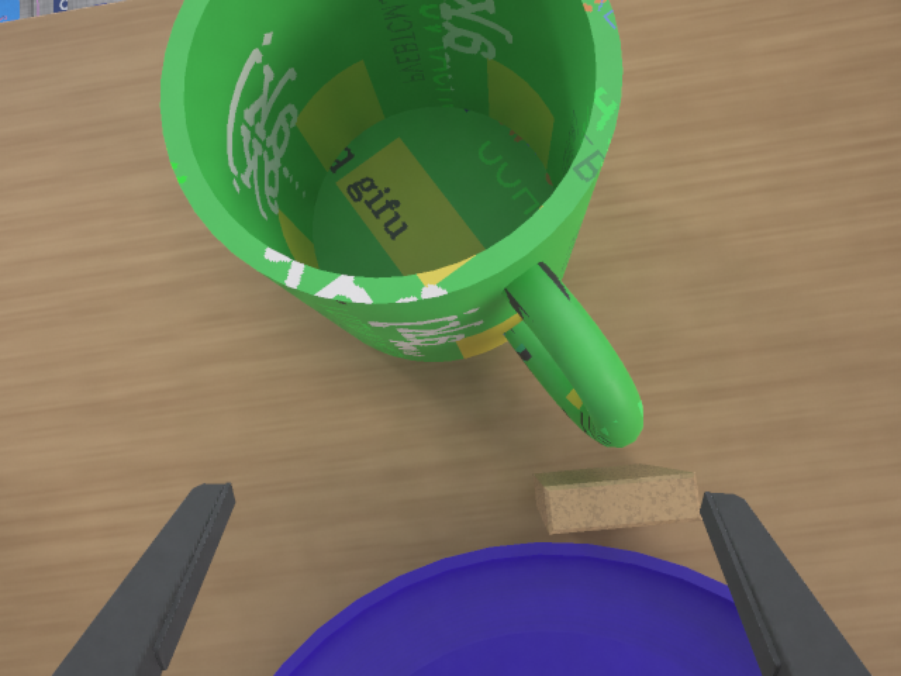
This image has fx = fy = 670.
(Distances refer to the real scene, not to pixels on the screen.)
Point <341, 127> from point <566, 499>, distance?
12.0 centimeters.

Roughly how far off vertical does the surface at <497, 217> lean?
90 degrees.

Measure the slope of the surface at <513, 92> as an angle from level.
90 degrees.

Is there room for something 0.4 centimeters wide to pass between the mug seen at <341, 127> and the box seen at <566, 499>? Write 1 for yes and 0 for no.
1

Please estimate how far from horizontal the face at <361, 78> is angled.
90 degrees.

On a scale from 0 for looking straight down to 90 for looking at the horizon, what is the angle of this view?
10 degrees.

